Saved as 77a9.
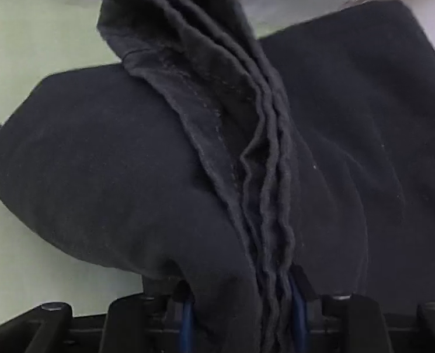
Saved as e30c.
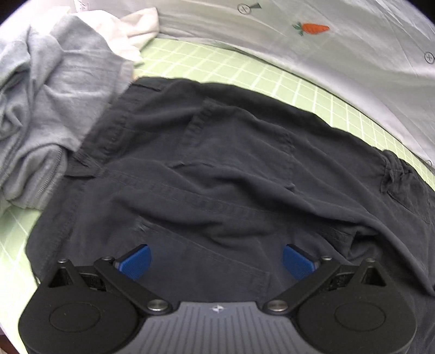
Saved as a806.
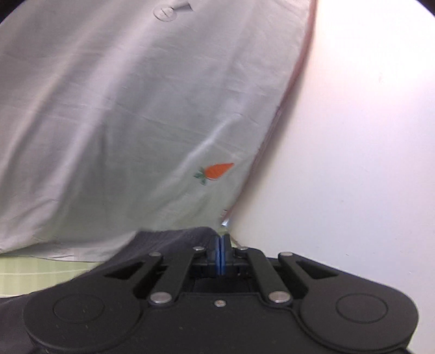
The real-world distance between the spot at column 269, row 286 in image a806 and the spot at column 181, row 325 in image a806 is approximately 0.032m.
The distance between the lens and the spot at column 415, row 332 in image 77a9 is 0.089m.
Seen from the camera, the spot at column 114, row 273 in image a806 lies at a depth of 0.069m.
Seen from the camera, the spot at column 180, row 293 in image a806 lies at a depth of 0.058m.
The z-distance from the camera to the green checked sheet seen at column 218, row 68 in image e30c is 0.321m.
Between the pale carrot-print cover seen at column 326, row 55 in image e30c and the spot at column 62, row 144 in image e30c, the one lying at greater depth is the pale carrot-print cover seen at column 326, row 55 in image e30c.
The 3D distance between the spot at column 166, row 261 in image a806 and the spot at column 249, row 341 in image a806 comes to 0.056m.
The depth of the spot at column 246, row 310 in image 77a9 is 0.117m.
